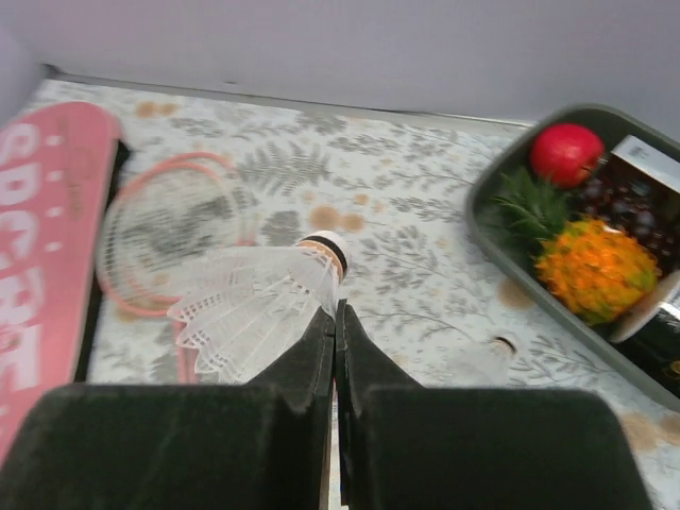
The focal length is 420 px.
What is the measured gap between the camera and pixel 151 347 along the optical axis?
20.85 inches

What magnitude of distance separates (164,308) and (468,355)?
1.270 feet

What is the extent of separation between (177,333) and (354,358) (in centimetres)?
49.4

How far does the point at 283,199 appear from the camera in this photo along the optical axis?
0.596 m

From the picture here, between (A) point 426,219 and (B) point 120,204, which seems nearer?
(A) point 426,219

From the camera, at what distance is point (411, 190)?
575 millimetres

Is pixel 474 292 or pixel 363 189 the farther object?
pixel 363 189

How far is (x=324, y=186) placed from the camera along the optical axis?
23.44 inches

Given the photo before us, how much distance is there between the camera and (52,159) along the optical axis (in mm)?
646

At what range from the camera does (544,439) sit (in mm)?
31

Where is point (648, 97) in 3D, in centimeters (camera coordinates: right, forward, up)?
(39.0, 52.2, 20.6)

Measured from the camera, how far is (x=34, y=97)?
0.752 meters

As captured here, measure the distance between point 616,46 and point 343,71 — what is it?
345mm

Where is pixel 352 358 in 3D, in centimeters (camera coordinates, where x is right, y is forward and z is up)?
(0.3, 9.3, -2.2)

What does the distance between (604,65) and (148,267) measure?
640 mm

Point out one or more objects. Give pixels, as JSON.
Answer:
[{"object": "white shuttlecock", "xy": [255, 298]}]

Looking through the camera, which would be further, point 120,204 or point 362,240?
point 120,204

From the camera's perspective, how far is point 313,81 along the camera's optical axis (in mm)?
646
